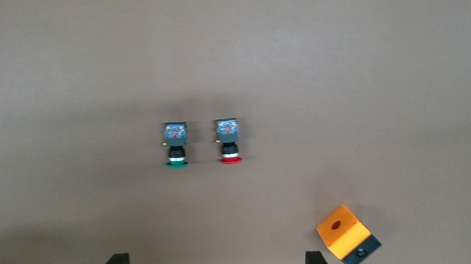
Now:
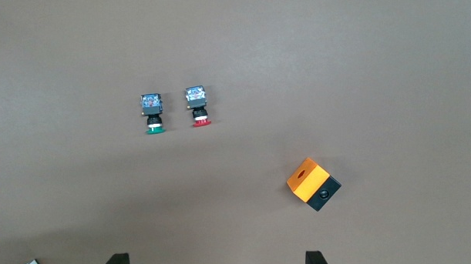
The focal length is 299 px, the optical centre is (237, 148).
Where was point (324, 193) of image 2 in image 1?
[361, 251]
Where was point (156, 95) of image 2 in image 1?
[181, 125]
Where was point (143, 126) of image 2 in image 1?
[163, 157]
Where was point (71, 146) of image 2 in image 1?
[78, 172]
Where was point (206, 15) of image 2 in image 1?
[248, 38]
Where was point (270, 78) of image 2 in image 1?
[312, 115]
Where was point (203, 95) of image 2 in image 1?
[235, 130]
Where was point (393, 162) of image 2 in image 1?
[433, 216]
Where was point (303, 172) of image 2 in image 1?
[338, 223]
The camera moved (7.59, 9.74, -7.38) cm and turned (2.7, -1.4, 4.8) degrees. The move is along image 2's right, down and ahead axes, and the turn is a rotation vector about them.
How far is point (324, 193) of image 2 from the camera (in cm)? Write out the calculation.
In image 1: (361, 251)
Lens distortion: small
With the camera's turn undone = (361, 251) rotated by (-2.7, 1.4, -4.8) degrees = (381, 257)
Parallax in y = 257 − 193 = 64 px
Pixels from centre = 257 − 148 = 109 px
Depth = (focal length × move down − pixels from centre × move ahead) ÷ parallax = (299 × 9.74 − 109 × (-7.38)) ÷ 64 = (2912.26 − (-804.42)) ÷ 64 = 3716.68 ÷ 64 = 58.1 cm
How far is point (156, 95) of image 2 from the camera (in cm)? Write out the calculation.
In image 1: (181, 125)
Lens distortion: small
With the camera's turn undone = (181, 125) rotated by (-2.7, 1.4, -4.8) degrees = (188, 144)
Parallax in y = 144 − 95 = 49 px
Pixels from centre = 144 − 148 = -4 px
Depth = (focal length × move down − pixels from centre × move ahead) ÷ parallax = (299 × 9.74 − (-4) × (-7.38)) ÷ 49 = (2912.26 − 29.52) ÷ 49 = 2882.74 ÷ 49 = 58.8 cm
